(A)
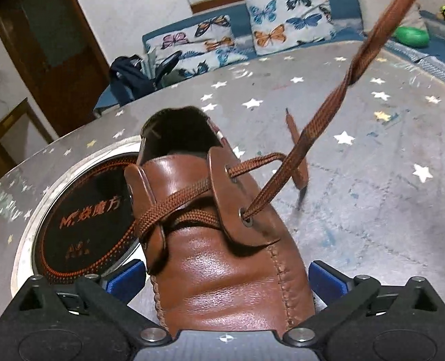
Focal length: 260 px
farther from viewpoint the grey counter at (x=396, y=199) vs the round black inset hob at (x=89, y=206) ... the round black inset hob
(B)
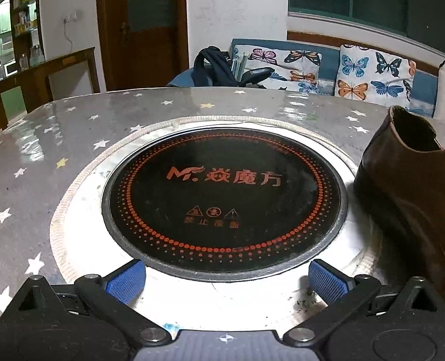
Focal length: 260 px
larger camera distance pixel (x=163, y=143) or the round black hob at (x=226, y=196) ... pixel (x=163, y=143)
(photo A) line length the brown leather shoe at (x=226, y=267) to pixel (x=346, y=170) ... 156 millimetres
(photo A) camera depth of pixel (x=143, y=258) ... 218 millimetres
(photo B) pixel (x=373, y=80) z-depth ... 1386 millimetres
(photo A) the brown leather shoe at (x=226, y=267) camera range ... 126 millimetres
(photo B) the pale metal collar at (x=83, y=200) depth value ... 215 millimetres
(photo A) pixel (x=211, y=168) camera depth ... 127 millimetres
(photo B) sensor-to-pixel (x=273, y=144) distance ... 296 millimetres
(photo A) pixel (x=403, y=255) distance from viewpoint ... 143 millimetres
